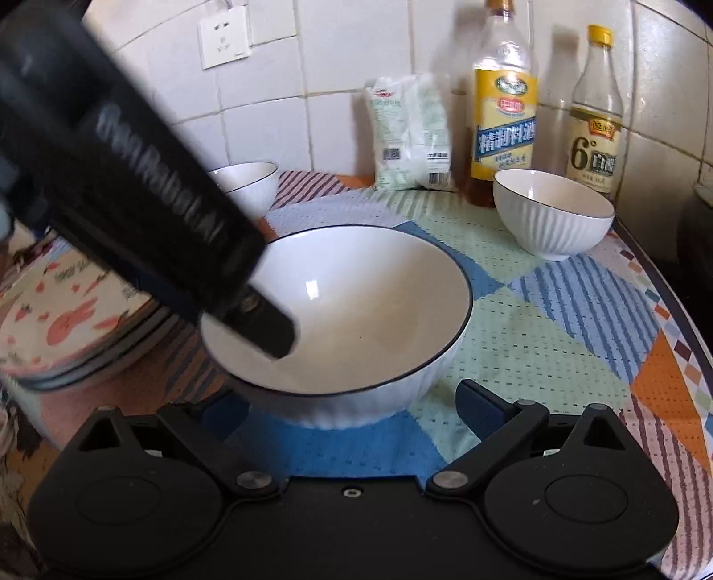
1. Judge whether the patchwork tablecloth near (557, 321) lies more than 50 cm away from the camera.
Nope.
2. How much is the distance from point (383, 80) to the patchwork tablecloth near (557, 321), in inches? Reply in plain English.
The vector from point (383, 80) to the patchwork tablecloth near (557, 321) has a length of 13.2 in.
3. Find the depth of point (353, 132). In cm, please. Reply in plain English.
The distance between the lens and point (353, 132) is 41.2 cm.
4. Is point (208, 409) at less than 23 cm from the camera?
Yep.
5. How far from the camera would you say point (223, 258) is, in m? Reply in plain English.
In camera coordinates, point (223, 258) has a depth of 0.065 m.
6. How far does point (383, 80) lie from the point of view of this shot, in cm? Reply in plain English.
Point (383, 80) appears at a camera distance of 33.5 cm.
